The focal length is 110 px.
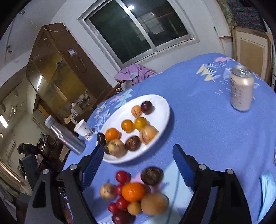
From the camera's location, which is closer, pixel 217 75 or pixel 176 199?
pixel 176 199

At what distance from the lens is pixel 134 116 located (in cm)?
35.6

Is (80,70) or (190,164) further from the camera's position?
(80,70)

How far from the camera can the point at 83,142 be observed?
1.463 feet

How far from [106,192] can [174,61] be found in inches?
53.68

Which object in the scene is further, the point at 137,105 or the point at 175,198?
the point at 137,105

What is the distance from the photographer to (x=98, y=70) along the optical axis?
1.35m

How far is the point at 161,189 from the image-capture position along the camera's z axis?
0.16 m

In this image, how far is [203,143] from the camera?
7.05 inches

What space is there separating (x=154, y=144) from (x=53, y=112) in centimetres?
219.0

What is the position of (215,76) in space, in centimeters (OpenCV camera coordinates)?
(26.2, -14.1, 27.5)

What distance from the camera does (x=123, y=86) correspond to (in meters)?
1.43

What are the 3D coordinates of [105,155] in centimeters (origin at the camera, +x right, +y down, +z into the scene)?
(-9.4, 10.8, 27.4)

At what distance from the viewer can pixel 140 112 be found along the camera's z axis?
0.35m

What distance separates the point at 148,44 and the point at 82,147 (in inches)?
54.19

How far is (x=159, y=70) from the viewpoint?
4.098 ft

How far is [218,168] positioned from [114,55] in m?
1.61

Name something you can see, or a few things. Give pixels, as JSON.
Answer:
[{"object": "drink can", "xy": [241, 87]}]
